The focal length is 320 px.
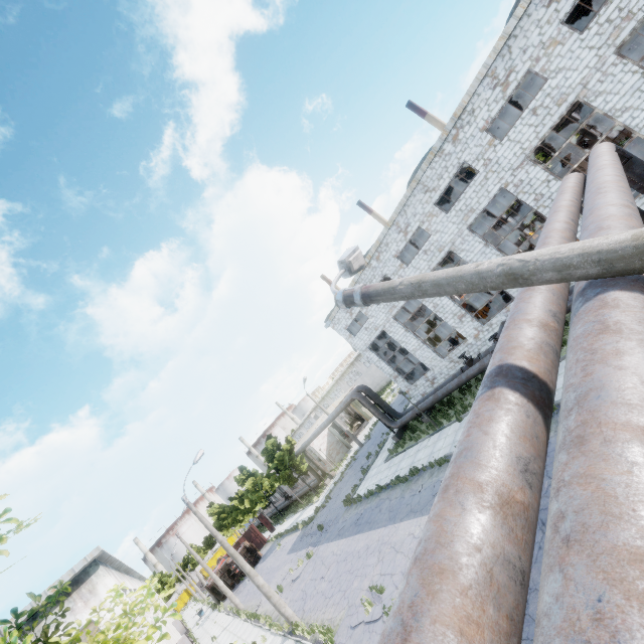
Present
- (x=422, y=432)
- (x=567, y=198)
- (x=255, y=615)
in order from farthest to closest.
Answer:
(x=255, y=615)
(x=422, y=432)
(x=567, y=198)

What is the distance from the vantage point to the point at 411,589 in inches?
66.4

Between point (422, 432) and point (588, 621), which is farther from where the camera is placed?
point (422, 432)

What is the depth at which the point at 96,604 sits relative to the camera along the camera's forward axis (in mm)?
15117

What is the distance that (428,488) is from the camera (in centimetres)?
1571

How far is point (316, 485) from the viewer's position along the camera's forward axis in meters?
39.6

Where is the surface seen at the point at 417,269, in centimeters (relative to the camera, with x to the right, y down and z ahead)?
(678, -377, 2295)

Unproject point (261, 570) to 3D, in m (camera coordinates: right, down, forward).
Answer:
(-6.56, 26.72, 34.69)

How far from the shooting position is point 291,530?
1410 inches

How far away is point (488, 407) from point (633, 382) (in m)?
1.12

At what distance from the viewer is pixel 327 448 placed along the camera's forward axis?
43.0 metres

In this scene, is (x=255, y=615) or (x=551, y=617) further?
(x=255, y=615)

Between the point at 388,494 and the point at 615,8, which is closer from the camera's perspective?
the point at 615,8

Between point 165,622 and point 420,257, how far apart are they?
22035 mm

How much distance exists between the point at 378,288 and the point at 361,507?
73.8 feet

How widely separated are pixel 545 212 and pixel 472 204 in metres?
3.73

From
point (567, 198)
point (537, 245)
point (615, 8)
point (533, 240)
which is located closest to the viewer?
point (537, 245)

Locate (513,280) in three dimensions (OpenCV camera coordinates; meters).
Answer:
(1.67, -0.36, 2.80)

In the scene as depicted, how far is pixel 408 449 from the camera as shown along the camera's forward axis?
22766 mm

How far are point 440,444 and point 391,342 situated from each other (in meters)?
14.6

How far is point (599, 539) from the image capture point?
1069 mm

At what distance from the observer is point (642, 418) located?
1377 millimetres

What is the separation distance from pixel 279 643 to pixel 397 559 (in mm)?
9758
